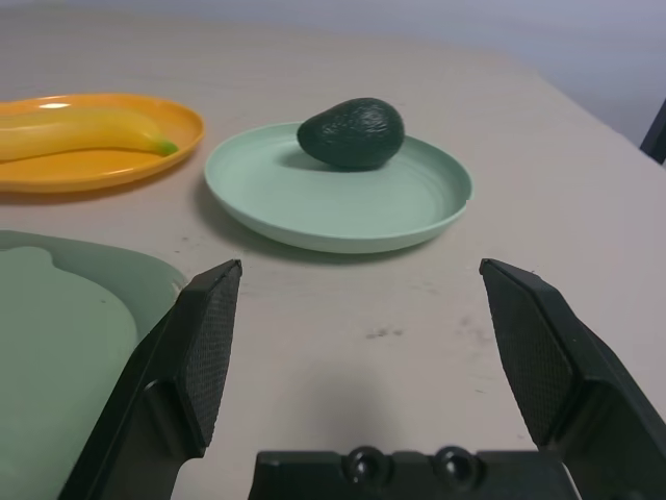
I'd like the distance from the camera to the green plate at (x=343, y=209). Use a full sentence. Along the camera's viewing axis, the green plate at (x=343, y=209) is 274 millimeters out.
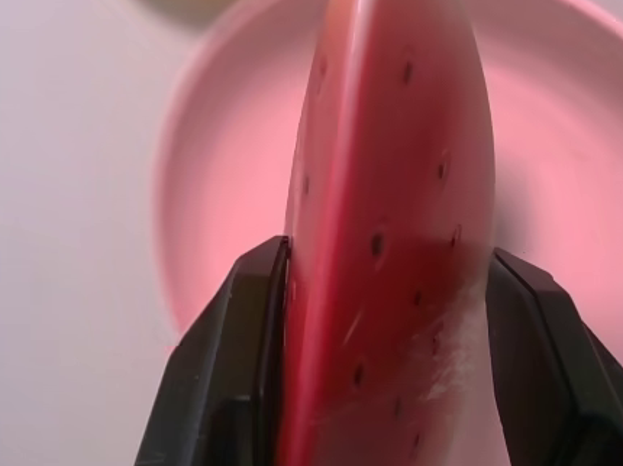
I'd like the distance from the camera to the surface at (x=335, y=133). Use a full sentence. Along the camera's viewing axis, the surface at (x=335, y=133) is 74 millimeters out.
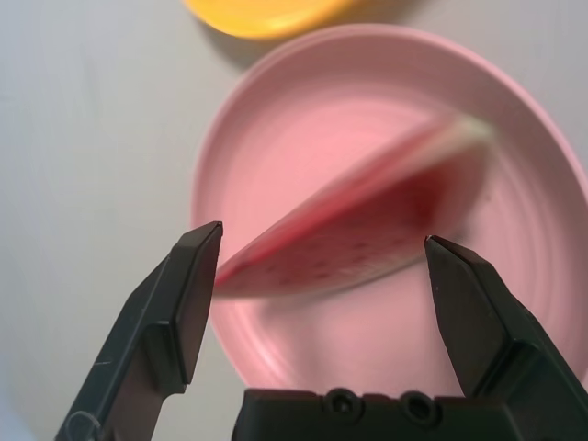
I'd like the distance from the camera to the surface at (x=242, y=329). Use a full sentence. Along the camera's viewing axis, the surface at (x=242, y=329) is 216 millimeters out.
